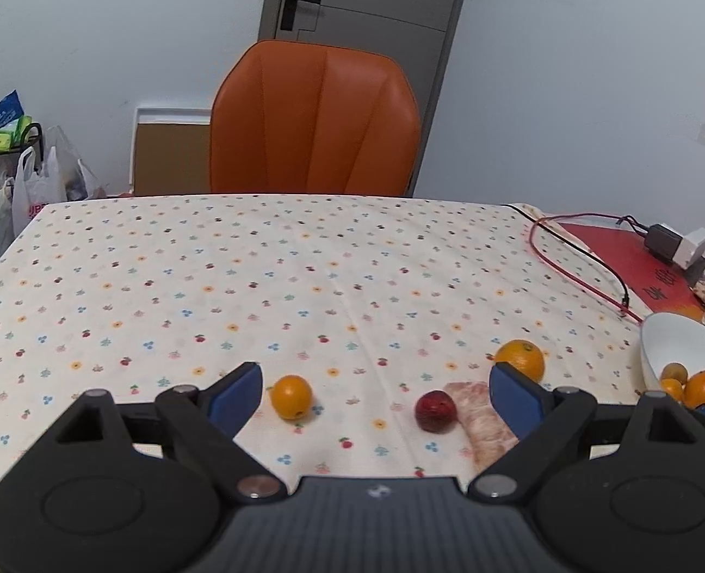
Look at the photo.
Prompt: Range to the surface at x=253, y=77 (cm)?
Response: 81.0 centimetres

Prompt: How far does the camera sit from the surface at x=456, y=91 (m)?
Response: 1.669 metres

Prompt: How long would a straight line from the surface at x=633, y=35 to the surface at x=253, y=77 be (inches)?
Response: 40.8 inches

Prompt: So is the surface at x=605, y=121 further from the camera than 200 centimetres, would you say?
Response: Nope

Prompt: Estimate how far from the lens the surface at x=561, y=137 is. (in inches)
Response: 43.9 inches

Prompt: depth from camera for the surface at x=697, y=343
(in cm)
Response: 32.3 centimetres

